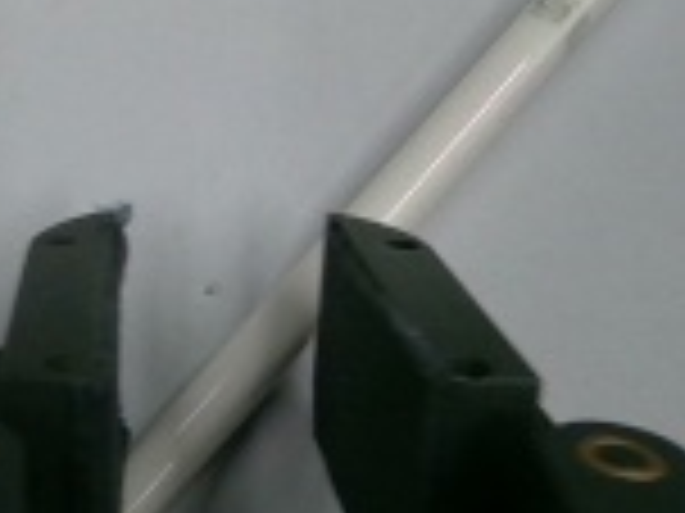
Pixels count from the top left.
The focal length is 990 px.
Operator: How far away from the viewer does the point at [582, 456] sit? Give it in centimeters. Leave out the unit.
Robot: 7.1
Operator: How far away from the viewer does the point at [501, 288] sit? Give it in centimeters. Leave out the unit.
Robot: 12.7
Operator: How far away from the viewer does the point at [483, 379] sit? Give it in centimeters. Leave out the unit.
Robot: 7.2
